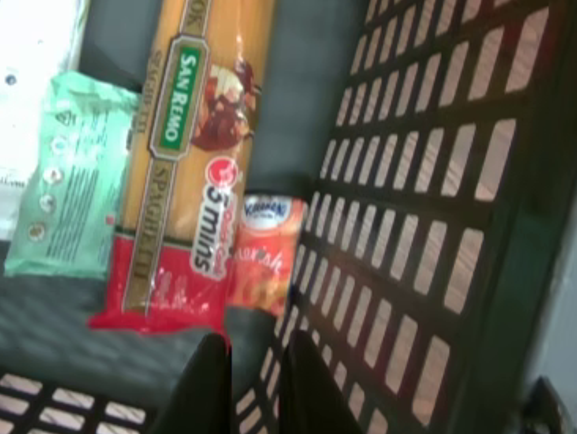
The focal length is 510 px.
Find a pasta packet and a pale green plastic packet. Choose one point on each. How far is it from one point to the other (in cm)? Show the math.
Pasta packet: pixel (194, 122), depth: about 32.1 cm
Pale green plastic packet: pixel (62, 242), depth: about 32.1 cm
Gap in the image plane: about 11.2 cm
Depth gap = 32.1 - 32.1 = 0.0 cm
Distance = sqrt(gap in the image plane^2 + depth gap^2) = sqrt(11.2^2 + 0.0^2) = 11.2 cm
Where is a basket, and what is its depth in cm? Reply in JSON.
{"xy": [443, 131], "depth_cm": 19.9}
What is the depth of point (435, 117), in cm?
20.9
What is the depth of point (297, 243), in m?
0.324
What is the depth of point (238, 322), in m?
0.358
